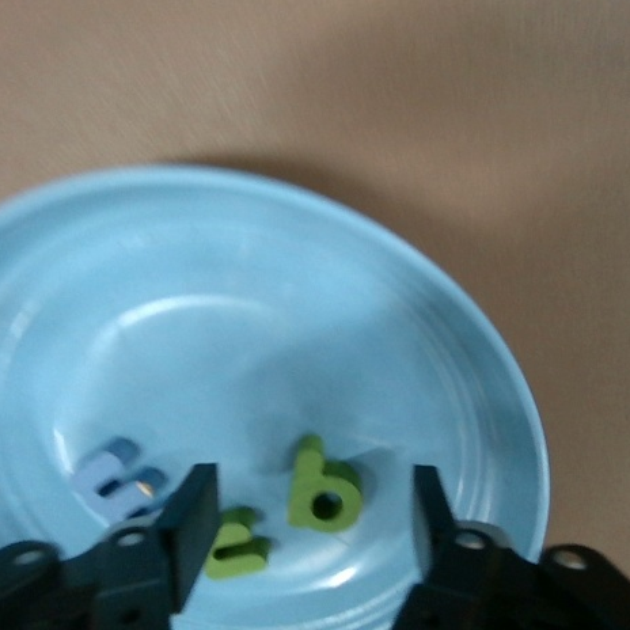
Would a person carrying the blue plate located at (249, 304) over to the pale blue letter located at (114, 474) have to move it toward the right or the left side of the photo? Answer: left
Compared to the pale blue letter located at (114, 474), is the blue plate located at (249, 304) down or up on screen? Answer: up
